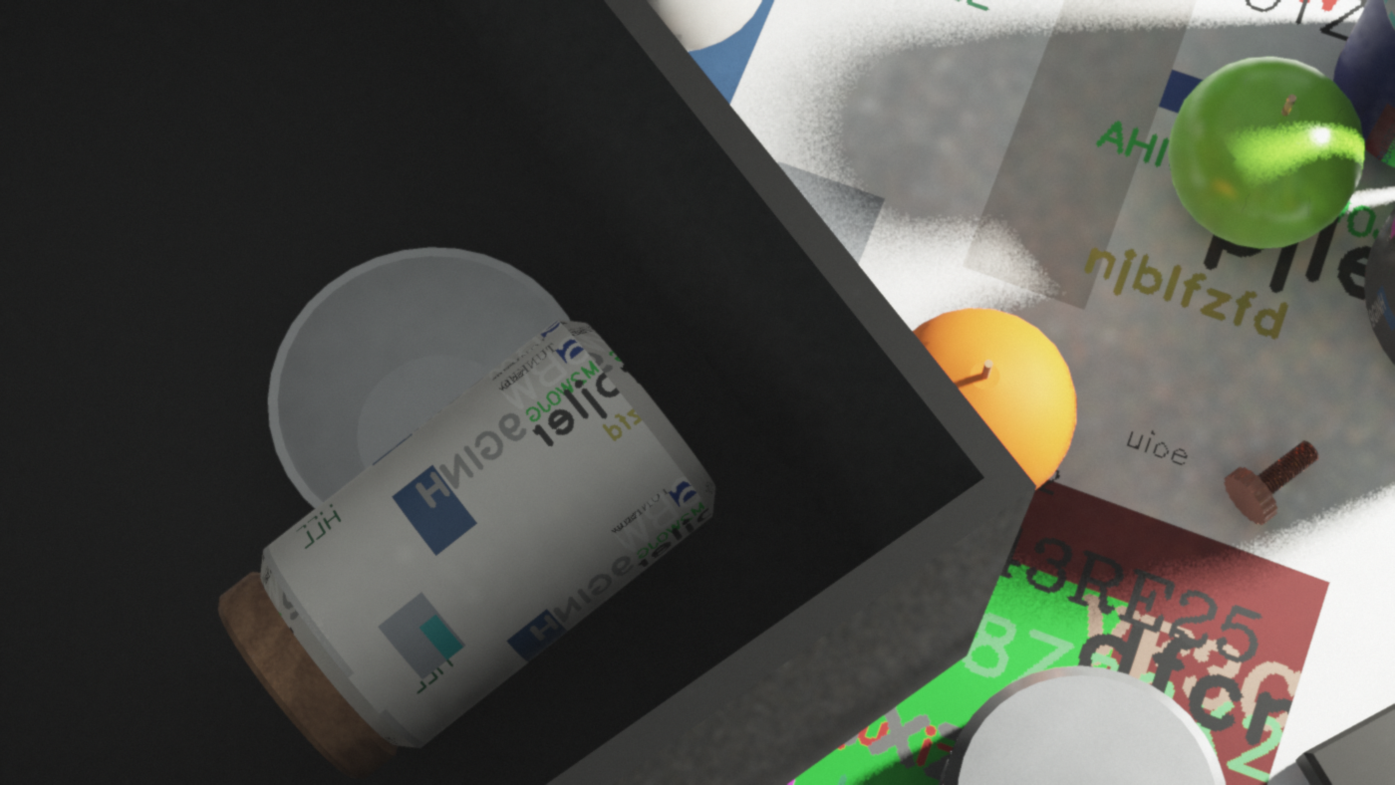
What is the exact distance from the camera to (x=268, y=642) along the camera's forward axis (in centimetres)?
69.0

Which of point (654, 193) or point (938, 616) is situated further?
point (654, 193)

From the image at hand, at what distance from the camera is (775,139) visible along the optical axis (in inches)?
33.63

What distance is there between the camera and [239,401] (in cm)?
81.7

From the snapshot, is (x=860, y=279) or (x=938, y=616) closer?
(x=860, y=279)

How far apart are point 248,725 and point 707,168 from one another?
0.237m

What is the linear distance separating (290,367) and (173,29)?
151 mm

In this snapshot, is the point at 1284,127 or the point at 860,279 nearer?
the point at 860,279

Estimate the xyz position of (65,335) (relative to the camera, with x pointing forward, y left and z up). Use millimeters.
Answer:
(825, 208, 19)

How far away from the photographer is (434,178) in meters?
0.845

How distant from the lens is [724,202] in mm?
693

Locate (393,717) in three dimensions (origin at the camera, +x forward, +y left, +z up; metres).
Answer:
(0.694, 0.084, -0.090)

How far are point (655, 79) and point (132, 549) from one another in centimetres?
24.7

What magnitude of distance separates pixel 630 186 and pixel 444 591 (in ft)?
0.509

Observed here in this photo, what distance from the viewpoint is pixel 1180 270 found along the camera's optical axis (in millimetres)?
838

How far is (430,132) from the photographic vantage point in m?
0.851

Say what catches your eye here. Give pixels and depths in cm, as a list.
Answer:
- jar (466, 550): 68.8 cm

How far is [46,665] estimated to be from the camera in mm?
786
